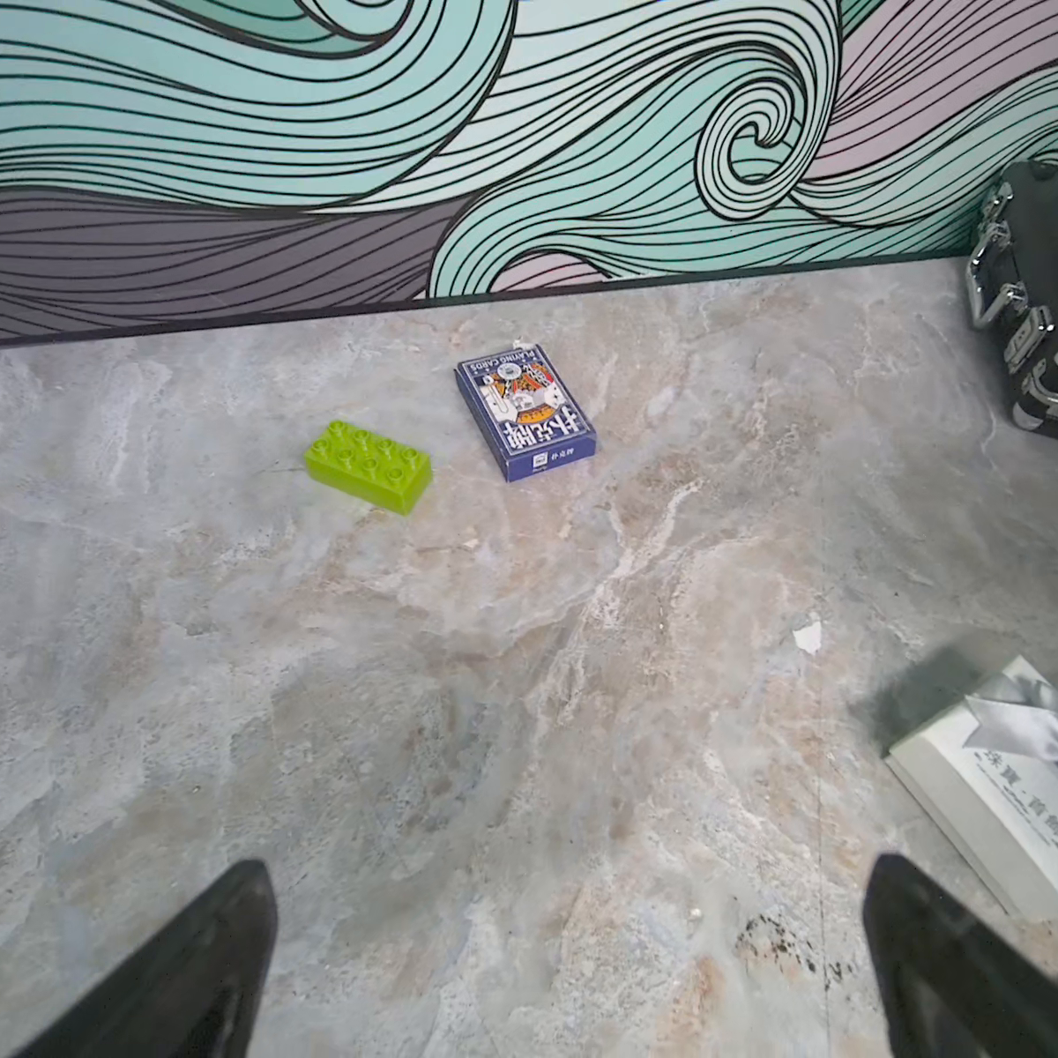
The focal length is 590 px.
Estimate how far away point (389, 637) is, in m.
0.30
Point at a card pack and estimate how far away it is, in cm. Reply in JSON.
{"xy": [525, 416], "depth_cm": 36.8}
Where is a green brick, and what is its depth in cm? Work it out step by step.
Pixel: (368, 463)
Opposite edges: (312, 444), (425, 489)
Size in pixels = sqrt((425 - 312)**2 + (489 - 444)**2) = 122 px
Actual size ~ 6.8 cm
Distance = focal length * actual size / size in pixels = 590 * 6.8 / 122 = 32.9 cm
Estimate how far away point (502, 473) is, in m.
0.36
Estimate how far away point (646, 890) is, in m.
0.25
